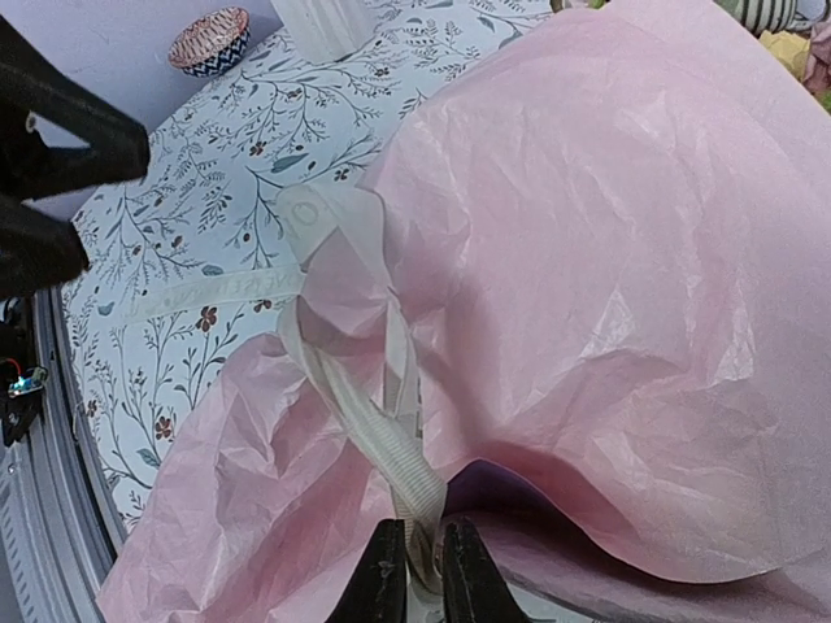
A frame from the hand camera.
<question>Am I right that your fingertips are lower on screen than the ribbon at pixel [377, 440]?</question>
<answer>Yes.</answer>
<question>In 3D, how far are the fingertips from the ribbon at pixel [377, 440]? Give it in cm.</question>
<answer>Approx. 2.5 cm.</answer>
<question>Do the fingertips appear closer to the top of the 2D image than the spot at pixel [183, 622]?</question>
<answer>Yes.</answer>
